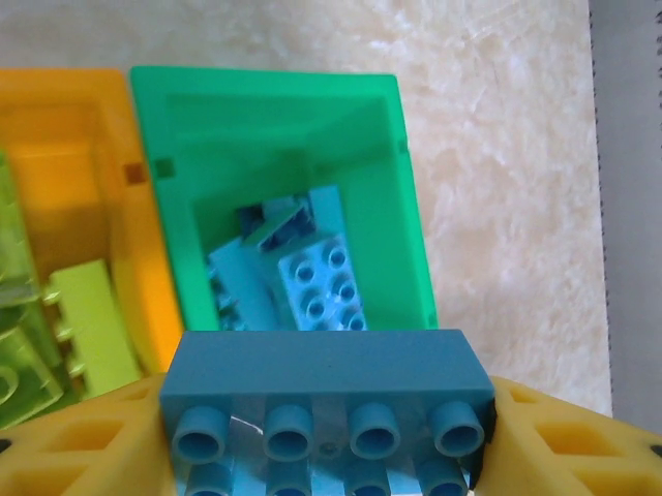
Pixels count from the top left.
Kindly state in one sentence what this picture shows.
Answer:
The picture shows a yellow gripper holding a blue toy brick in front of a green bin and an orange bin that contain more bricks.
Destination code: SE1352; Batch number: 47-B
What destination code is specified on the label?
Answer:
SE1352
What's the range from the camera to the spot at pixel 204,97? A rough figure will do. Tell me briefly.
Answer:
Approximately 6in.
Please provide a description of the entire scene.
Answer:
A blue toy brick is held between two yellow gripper fingers in the foreground. Beyond it, a green bin containing blue bricks stands beside an orange bin containing lime-green bricks. Both bins rest on a pale, mottled surface, with a grey strip along the right side of the view.
